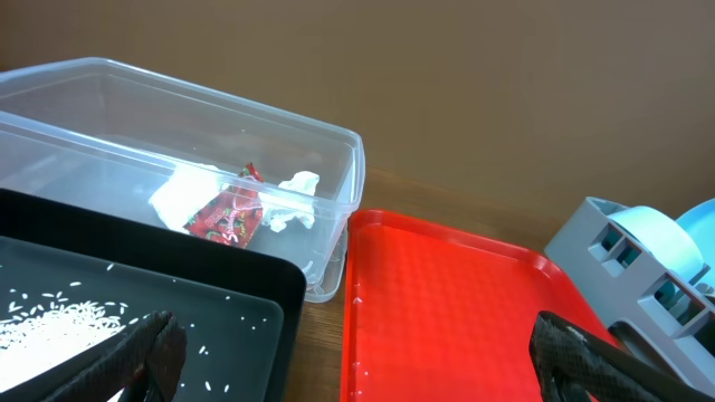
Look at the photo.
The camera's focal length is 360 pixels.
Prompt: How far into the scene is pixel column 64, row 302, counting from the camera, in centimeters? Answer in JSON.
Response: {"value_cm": 25.6}

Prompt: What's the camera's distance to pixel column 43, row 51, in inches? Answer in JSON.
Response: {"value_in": 21.0}

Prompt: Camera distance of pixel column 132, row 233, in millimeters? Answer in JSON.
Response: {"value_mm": 289}

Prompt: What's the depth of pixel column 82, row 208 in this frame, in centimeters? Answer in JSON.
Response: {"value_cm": 28.3}

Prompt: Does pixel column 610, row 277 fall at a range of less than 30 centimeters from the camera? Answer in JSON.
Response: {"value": false}

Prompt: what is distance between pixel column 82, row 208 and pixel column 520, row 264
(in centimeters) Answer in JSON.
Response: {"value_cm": 49.2}

